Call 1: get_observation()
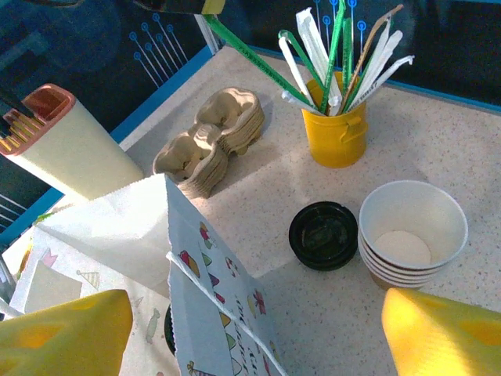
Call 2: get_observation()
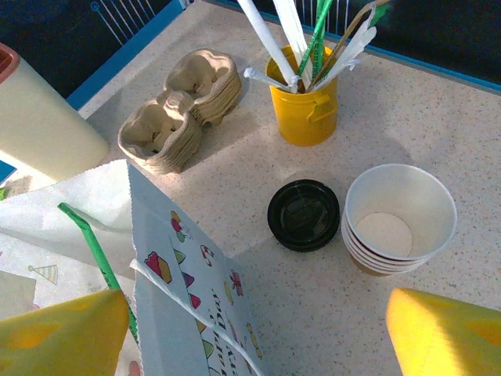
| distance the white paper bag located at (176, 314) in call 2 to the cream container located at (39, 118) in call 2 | 41.7 cm |
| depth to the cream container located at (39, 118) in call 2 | 43.7 cm |
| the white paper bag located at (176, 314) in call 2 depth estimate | 16.6 cm |
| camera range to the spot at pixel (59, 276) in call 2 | 24.3 cm |
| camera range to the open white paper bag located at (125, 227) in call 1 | 24.8 cm |
